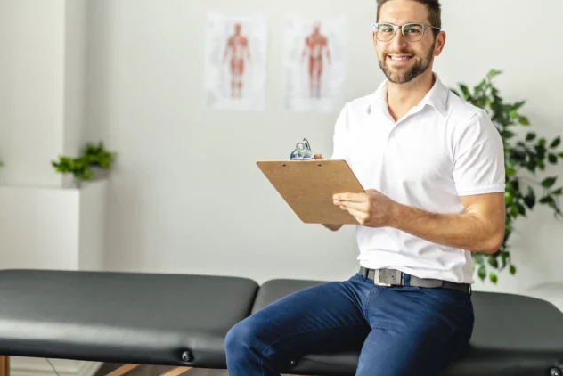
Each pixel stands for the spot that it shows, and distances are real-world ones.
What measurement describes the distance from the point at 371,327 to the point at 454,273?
0.83ft

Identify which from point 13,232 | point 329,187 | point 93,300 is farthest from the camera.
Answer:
point 13,232

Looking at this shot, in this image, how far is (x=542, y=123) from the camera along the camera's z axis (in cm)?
338

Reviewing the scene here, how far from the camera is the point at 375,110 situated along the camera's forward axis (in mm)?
1995

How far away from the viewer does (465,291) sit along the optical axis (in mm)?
1881

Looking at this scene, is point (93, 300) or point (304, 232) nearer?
point (93, 300)

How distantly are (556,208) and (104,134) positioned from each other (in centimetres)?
210

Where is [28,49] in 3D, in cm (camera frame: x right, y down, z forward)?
(-112, -61, 322)

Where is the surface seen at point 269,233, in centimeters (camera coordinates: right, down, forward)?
(-6, 22, 352)

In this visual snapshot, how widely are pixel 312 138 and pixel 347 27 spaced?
54 cm

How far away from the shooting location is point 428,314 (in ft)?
5.74

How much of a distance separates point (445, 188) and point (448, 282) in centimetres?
24

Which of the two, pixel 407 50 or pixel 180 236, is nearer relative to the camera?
pixel 407 50

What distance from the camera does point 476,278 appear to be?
3.48 m

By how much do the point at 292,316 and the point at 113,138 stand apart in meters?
1.96

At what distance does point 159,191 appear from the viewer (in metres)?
3.54

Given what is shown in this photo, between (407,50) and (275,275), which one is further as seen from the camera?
(275,275)

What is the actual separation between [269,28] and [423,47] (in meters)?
1.64

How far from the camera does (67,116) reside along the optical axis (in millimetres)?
3278

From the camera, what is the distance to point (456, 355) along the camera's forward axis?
1.80m

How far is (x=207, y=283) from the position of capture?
2301mm

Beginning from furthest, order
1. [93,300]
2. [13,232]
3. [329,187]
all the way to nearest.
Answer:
[13,232]
[93,300]
[329,187]

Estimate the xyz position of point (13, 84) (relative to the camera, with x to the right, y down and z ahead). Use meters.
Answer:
(-1.19, -0.46, 3.24)
